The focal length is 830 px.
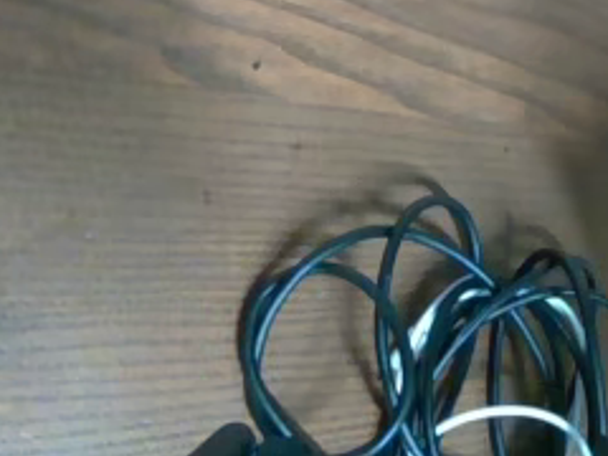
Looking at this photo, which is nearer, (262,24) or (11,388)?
(11,388)

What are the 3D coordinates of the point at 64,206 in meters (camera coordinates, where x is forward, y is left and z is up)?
(0.253, 0.067, 0.007)

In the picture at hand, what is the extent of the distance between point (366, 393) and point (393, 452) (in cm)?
2.3

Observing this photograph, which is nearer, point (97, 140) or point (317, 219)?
point (97, 140)

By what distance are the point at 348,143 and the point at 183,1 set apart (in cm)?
7.5

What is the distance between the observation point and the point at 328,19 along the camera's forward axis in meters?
0.306

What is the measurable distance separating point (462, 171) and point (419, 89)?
0.124 ft

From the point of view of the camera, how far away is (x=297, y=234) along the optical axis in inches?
11.44

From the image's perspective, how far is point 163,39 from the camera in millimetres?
273

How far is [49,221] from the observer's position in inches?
9.87

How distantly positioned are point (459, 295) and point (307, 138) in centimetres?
8.4

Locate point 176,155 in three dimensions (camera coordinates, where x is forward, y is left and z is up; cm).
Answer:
(27.1, 3.9, 2.3)

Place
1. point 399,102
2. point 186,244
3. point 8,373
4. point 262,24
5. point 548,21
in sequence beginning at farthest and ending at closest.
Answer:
point 548,21 → point 399,102 → point 262,24 → point 186,244 → point 8,373

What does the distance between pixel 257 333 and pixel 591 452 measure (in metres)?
0.150

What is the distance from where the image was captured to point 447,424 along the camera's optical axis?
12.13 inches

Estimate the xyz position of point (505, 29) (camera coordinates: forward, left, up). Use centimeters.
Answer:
(35.4, -8.9, 8.8)

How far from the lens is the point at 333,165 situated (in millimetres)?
301

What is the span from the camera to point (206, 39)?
280mm

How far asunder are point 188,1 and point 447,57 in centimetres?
11.1

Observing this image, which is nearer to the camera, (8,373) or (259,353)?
(8,373)

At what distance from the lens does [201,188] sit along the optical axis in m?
0.274

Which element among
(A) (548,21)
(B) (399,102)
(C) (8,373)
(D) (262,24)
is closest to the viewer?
(C) (8,373)

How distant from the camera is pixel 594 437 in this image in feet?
1.080
